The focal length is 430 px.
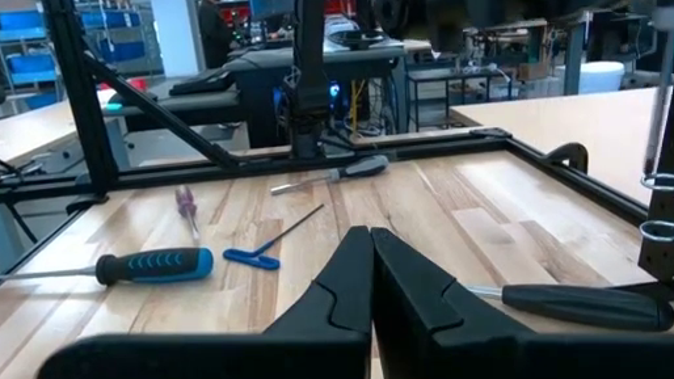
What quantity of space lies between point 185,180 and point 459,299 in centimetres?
75.4

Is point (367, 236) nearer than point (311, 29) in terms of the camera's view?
Yes

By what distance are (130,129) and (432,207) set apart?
0.852m

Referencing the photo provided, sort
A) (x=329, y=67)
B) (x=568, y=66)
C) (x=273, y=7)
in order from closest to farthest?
(x=329, y=67) < (x=273, y=7) < (x=568, y=66)

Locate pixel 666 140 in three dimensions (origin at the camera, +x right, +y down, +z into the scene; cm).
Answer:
(25.9, -3.8, 33.2)

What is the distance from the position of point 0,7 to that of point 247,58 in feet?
14.708

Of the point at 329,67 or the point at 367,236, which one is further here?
the point at 329,67

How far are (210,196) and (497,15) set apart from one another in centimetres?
53.5

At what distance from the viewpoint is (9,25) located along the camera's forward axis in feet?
13.245

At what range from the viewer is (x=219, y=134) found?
3.719 feet

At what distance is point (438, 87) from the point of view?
10.245ft

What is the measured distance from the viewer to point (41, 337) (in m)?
0.383

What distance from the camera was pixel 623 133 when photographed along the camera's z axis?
2.817ft

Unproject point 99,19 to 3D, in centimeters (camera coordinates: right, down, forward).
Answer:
(-214.6, -153.6, 372.7)

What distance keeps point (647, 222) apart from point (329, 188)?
424mm

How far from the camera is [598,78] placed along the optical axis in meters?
3.009

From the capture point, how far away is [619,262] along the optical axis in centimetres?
42.5

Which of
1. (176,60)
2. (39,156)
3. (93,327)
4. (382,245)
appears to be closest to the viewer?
(382,245)

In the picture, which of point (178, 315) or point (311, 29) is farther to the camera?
point (311, 29)

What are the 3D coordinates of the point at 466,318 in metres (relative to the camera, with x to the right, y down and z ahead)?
(0.019, 0.019, 0.063)

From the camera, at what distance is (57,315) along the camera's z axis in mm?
413

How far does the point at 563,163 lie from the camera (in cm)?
65.5

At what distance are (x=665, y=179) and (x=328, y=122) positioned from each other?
55.3 centimetres
